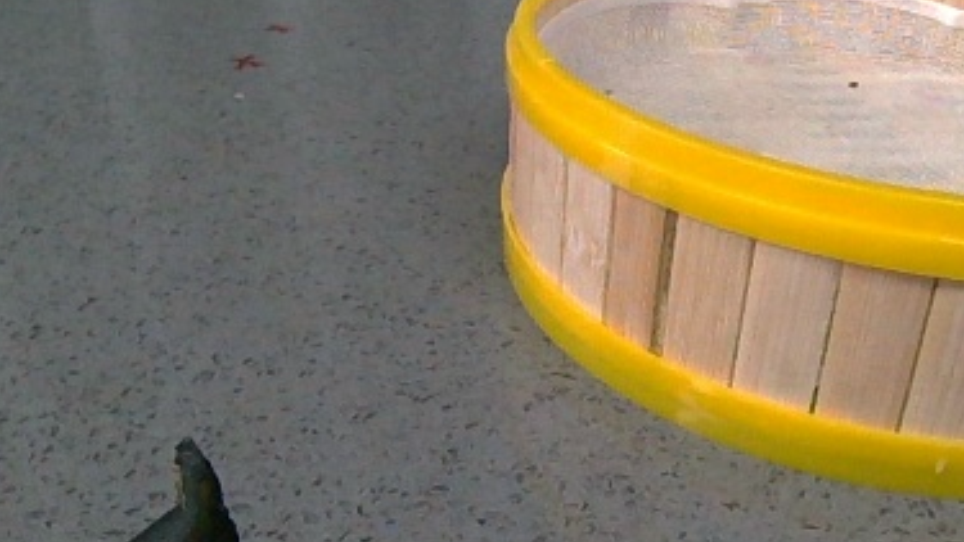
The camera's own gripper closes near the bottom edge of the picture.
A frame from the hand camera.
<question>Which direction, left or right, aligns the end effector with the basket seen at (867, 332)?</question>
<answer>Right.</answer>
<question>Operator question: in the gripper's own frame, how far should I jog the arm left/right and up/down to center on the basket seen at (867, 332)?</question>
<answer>Right by 5.2 centimeters and down by 3.5 centimeters.</answer>
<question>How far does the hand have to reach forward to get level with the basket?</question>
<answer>9.5 centimeters.</answer>
